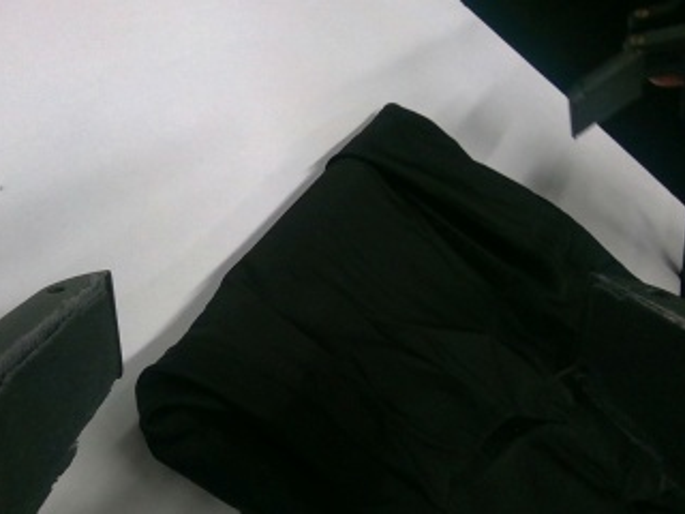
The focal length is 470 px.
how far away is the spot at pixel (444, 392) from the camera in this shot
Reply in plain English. Relative to the camera, the spot at pixel (444, 392) sits at a depth of 0.162 metres.
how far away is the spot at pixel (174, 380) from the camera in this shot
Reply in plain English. Relative to the camera, the spot at pixel (174, 380) sits at a depth of 0.115 metres.
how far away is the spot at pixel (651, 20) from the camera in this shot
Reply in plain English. Relative to the camera, the spot at pixel (651, 20) sits at a depth of 0.240 metres.
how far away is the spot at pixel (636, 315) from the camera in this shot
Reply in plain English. Relative to the camera, the spot at pixel (636, 315) sits at a depth of 0.078 metres.
